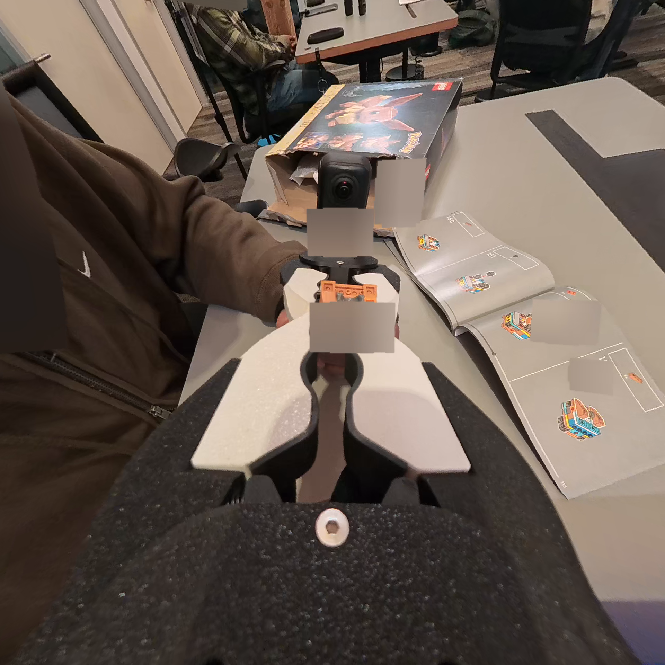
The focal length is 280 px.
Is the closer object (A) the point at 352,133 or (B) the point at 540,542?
(B) the point at 540,542

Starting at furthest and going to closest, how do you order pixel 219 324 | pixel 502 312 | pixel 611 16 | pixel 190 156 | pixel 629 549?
1. pixel 611 16
2. pixel 190 156
3. pixel 219 324
4. pixel 502 312
5. pixel 629 549

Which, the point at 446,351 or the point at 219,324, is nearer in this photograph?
the point at 446,351

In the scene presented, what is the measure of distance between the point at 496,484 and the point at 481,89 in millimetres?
3224

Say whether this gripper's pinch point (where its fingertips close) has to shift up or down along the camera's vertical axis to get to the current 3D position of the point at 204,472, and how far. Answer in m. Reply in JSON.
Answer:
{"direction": "down", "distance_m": 0.040}

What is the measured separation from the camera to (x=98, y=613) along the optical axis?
0.040m

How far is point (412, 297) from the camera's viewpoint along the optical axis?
1.170 feet

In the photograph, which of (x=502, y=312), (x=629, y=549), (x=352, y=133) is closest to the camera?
(x=629, y=549)

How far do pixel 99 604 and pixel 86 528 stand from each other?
25.4 centimetres

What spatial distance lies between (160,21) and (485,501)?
14.819 ft

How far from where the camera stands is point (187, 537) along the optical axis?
4.8cm

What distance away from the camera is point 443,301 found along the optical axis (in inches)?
12.64

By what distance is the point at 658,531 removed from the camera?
20.6cm

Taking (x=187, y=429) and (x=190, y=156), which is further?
(x=190, y=156)

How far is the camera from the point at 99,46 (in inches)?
80.76

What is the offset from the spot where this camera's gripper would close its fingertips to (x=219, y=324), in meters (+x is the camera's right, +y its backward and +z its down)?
(-0.157, -0.244, -0.003)

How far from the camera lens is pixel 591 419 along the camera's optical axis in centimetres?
24.3

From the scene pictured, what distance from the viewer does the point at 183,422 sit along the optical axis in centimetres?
7.3

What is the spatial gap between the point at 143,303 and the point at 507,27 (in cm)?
240.6

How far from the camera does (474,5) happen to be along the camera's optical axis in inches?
113.56

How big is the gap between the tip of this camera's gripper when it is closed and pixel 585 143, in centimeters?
60.0

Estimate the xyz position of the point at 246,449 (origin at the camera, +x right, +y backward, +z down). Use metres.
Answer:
(-0.021, -0.067, 0.028)

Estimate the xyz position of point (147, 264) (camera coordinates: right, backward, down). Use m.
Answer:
(-0.224, -0.338, -0.082)

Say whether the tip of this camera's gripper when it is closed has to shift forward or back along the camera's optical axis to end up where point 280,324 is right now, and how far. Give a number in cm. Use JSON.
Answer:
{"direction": "forward", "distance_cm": 6.9}

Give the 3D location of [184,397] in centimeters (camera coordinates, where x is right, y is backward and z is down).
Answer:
(-17.8, -33.5, 7.8)

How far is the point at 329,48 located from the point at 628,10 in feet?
4.888

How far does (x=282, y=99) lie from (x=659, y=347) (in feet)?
6.794
